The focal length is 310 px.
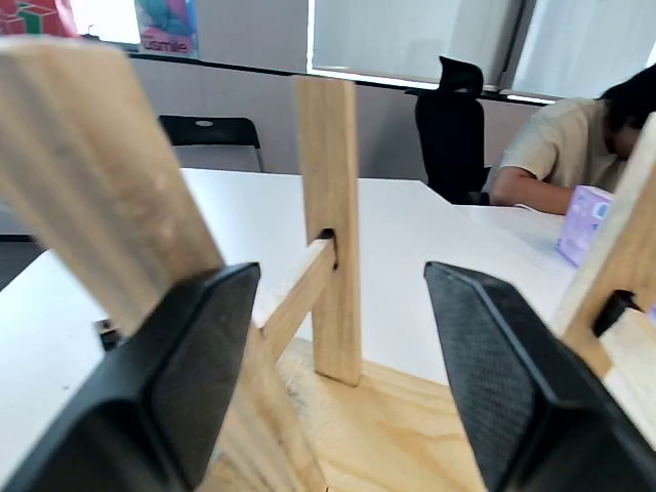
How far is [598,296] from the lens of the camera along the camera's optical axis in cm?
12.9

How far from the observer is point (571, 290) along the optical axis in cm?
13.5

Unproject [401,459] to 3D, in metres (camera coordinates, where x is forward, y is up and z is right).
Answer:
(0.199, -0.127, 0.044)

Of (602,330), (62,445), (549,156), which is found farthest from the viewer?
(549,156)

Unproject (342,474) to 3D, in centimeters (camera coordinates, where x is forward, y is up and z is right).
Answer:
(18.9, -12.9, 0.6)

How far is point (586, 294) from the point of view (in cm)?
12.9

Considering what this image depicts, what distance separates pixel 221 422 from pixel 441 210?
0.713m

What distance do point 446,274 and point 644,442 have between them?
5.0 cm

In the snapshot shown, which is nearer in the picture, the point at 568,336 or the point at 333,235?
the point at 568,336

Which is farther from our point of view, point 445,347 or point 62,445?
point 445,347

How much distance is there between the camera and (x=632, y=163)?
0.111 metres

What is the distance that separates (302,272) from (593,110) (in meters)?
1.037

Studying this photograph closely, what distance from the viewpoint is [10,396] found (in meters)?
0.230

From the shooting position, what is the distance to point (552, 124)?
807mm

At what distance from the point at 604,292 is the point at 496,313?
0.101m

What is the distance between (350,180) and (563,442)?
0.429 feet

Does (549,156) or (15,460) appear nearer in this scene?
(15,460)

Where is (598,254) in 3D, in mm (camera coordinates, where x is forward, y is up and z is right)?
(124, 2, 106)

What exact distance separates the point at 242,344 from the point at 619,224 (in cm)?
14.0

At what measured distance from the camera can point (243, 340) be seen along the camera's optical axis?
0.273ft

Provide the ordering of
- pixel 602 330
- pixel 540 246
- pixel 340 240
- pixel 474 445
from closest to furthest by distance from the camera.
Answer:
pixel 474 445 < pixel 602 330 < pixel 340 240 < pixel 540 246

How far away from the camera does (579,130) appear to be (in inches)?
31.31

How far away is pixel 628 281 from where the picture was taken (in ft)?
0.410
